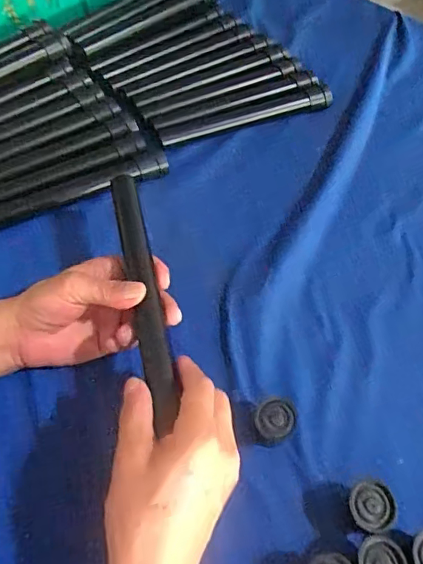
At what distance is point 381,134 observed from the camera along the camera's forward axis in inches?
23.82

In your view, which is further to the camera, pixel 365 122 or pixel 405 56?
pixel 405 56

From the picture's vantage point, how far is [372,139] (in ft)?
1.969

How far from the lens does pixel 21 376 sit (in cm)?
43.5

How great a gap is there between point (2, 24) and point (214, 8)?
0.999 ft

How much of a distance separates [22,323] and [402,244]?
0.385 m

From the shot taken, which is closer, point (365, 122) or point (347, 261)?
point (347, 261)

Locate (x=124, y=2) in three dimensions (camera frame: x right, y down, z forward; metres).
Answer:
(-0.126, -0.409, 0.672)

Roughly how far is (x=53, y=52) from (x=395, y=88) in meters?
0.477

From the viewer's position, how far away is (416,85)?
672 millimetres

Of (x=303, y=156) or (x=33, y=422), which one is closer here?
(x=33, y=422)

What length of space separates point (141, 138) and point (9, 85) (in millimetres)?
194

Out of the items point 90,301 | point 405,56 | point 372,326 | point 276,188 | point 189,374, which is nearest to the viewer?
point 189,374

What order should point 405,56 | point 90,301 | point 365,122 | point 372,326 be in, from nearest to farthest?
1. point 90,301
2. point 372,326
3. point 365,122
4. point 405,56

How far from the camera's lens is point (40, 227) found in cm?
54.5

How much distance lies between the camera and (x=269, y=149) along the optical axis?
590 mm

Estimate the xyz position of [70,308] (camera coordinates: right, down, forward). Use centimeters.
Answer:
(-11.0, 1.8, 40.0)

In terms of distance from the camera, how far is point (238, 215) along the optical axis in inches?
21.08

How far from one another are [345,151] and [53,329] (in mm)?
403

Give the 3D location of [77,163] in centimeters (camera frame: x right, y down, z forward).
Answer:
(-15.0, -13.7, 54.9)

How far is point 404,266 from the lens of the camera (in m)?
0.499

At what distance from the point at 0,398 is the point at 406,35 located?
0.783 metres

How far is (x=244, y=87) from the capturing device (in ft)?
2.092
